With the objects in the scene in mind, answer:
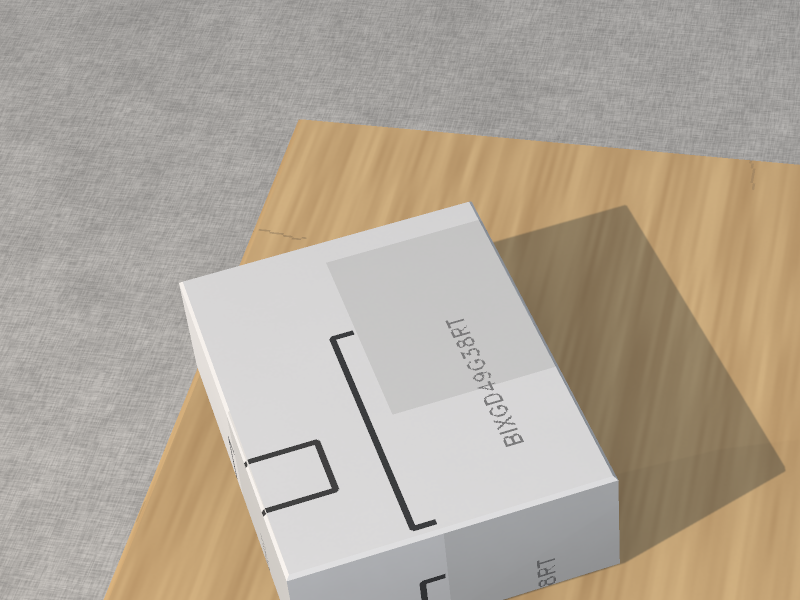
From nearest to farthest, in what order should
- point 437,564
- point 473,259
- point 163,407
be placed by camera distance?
point 437,564 → point 473,259 → point 163,407

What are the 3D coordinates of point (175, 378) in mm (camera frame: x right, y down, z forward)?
(-182, 64, 1759)

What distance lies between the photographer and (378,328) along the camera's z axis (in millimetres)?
471

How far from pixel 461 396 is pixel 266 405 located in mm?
41

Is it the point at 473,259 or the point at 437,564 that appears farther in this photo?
the point at 473,259

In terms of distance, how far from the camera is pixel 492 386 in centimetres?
45.6

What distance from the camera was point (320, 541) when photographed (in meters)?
0.43

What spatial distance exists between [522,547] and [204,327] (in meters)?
0.09

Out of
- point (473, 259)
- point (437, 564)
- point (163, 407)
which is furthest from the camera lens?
point (163, 407)

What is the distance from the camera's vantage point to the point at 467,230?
1.609ft

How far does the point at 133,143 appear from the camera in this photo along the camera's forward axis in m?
1.97

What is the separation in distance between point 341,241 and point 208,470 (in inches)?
2.35

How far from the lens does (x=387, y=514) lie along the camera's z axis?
0.43 metres

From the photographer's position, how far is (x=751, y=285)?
51.1 centimetres

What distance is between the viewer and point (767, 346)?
497mm

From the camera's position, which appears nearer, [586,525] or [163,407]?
[586,525]

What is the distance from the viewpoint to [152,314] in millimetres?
1813

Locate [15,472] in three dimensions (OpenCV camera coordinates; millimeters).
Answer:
(-302, 135, 1700)

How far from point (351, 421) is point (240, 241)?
56.06 inches

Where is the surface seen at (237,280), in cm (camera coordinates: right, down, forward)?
(-3.6, -0.4, 48.5)

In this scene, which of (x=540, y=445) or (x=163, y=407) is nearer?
(x=540, y=445)
